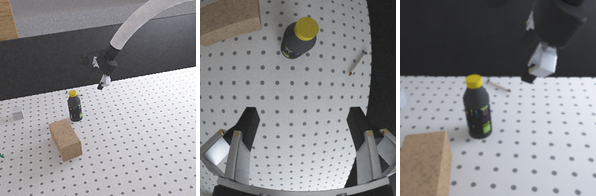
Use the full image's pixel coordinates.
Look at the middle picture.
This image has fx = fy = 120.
[request] which way to nudge the arm for the pencil, left or right
(A) left
(B) right
[reply] B
[request] how far from the box are the gripper tips right now
(A) 21.7cm
(B) 10.3cm
(C) 15.0cm
(D) 7.1cm
[reply] A
[request] How far is the bottle from the end of the gripper fingers?
(A) 6.8cm
(B) 9.9cm
[reply] B
[request] find the forward offset of the pencil from the fingertips along the gripper's pointing direction
(A) 5.2cm
(B) 2.6cm
(C) 10.6cm
(D) 21.5cm
[reply] D
